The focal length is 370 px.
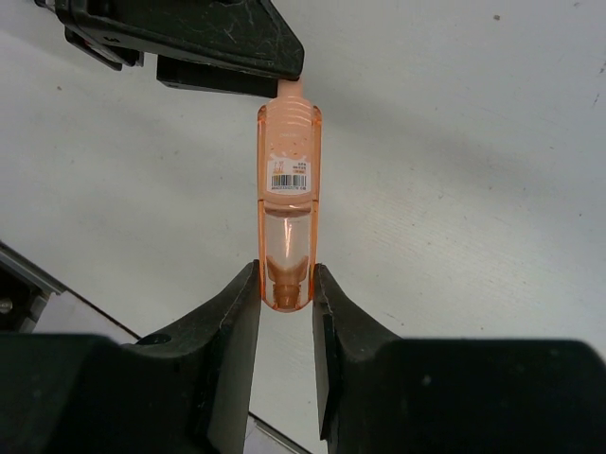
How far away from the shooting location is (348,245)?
38.1 cm

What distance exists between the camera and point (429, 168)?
375 mm

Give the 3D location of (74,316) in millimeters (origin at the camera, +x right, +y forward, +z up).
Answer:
(-269, 431, -99)

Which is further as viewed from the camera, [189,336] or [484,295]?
[484,295]

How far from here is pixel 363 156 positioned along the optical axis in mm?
390

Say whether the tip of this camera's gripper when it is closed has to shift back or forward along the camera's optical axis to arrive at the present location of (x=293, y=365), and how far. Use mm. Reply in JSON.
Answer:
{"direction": "forward", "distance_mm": 227}

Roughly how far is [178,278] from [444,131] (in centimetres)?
32.5

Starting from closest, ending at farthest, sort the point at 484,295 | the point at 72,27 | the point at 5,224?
1. the point at 72,27
2. the point at 484,295
3. the point at 5,224

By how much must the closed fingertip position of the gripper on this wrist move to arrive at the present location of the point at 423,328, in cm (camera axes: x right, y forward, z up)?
(12.3, 20.8, -7.6)

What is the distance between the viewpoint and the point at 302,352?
377 mm

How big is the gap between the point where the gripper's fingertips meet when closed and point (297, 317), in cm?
24.3

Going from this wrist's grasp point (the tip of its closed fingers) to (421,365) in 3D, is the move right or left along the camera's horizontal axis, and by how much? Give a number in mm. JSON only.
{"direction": "right", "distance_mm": 17}

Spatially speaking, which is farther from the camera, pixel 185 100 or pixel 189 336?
pixel 185 100

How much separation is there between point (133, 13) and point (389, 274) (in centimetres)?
30.4

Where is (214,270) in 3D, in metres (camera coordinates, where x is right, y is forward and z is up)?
(-0.097, 0.406, -0.041)

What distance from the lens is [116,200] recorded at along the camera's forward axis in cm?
44.1

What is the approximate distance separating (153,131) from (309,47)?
0.208m

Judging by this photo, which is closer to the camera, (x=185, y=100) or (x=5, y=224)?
(x=185, y=100)

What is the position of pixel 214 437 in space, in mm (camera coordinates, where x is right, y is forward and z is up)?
(-19, 77, -43)

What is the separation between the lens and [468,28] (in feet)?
1.260

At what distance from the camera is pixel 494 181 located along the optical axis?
361mm

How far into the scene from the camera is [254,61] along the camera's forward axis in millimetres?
146

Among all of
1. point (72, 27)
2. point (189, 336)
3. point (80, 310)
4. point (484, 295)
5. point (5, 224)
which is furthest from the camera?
point (5, 224)

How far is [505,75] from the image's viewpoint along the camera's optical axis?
1.217 feet

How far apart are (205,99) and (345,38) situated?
174 mm

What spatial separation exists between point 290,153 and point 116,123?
399mm

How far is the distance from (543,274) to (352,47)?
30.3cm
